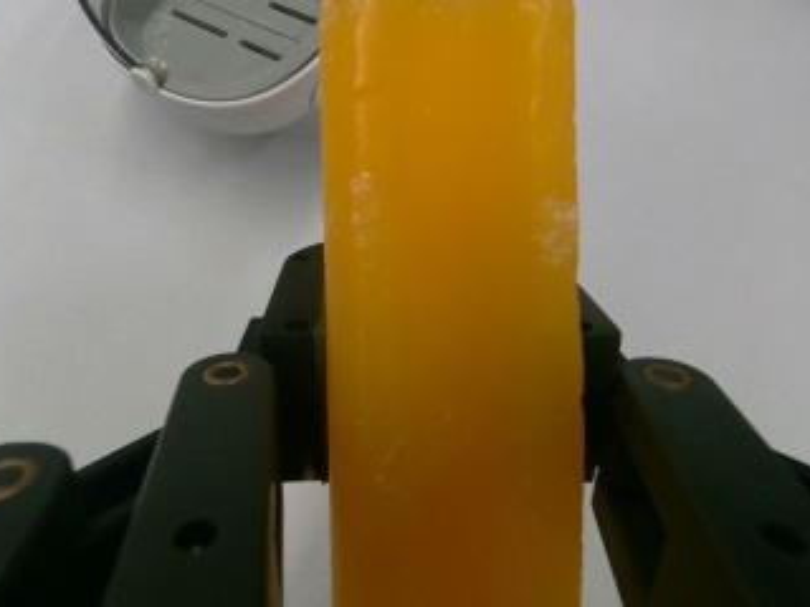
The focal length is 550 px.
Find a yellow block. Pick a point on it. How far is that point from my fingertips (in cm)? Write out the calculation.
Where the fingertips would meet: pixel (404, 280), depth ~ 10.8 cm
Yellow block: pixel (456, 428), depth ~ 7.3 cm
Forward = object depth - fingertip depth = 7.3 - 10.8 = -3.5 cm
Right of the fingertips ~ 0.5 cm
Down from the fingertips ~ 2.1 cm
Total distance = sqrt(forward**2 + right**2 + down**2) = sqrt((-3.5)**2 + 0.5**2 + 2.1**2) = 4.1 cm
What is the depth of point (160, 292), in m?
0.202
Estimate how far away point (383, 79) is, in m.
0.071
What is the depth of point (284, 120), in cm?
18.8
